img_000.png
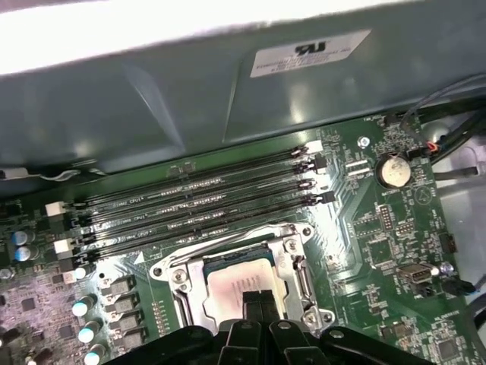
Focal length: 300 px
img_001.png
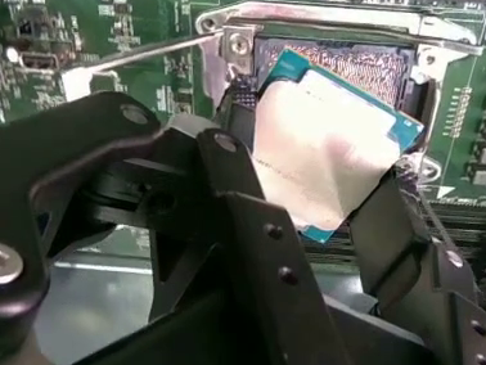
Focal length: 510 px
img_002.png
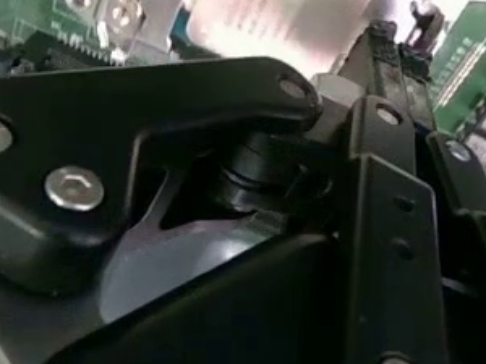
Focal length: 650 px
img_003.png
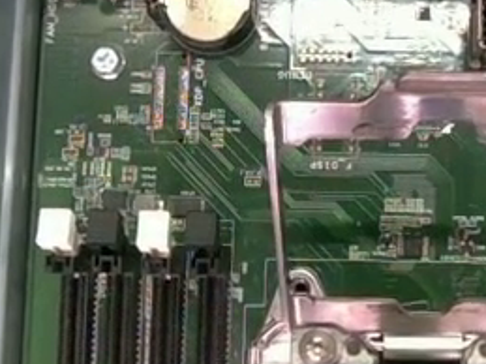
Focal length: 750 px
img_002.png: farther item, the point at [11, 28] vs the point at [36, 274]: The point at [11, 28]
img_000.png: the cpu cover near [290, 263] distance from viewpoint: 18.2 cm
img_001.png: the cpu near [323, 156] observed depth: 14.6 cm
